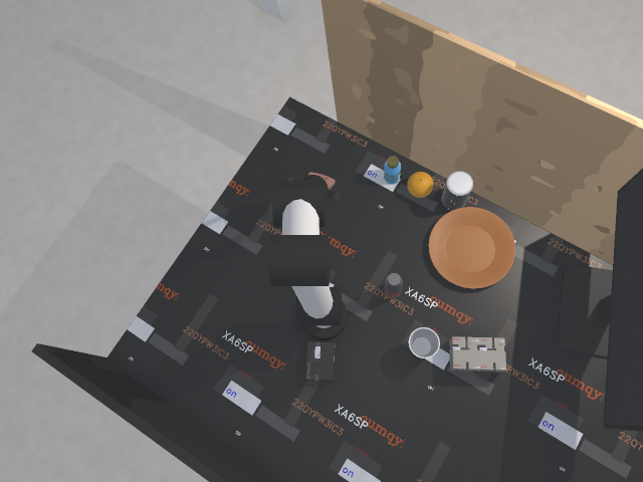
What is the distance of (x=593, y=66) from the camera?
257.7cm

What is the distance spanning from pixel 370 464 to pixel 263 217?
2.276 feet

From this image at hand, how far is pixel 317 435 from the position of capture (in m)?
1.400

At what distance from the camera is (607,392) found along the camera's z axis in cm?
125.3

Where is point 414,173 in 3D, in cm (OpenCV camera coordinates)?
(24.8, -18.1, 152.6)

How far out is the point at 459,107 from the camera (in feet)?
5.387

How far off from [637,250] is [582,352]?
12.19 inches

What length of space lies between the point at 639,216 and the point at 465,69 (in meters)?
0.553

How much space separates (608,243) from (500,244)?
1.920 ft

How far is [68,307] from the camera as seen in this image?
2.474 m

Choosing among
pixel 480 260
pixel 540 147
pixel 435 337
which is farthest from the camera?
pixel 540 147

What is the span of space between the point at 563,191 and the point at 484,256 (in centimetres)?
42.9

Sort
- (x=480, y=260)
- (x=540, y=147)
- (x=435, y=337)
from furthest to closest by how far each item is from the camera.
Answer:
(x=540, y=147), (x=480, y=260), (x=435, y=337)

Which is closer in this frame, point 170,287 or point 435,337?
point 435,337

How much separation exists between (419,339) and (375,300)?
5.88 inches

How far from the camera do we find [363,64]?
1734 millimetres

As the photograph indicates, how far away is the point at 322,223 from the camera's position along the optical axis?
109.6cm

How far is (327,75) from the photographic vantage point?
105.83 inches

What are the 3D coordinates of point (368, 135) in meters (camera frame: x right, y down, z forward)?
(0.177, -0.401, 2.161)

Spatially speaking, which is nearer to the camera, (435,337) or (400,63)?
(435,337)

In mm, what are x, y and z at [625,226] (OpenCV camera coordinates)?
(695, -33, 1306)

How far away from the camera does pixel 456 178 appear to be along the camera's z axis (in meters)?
1.430
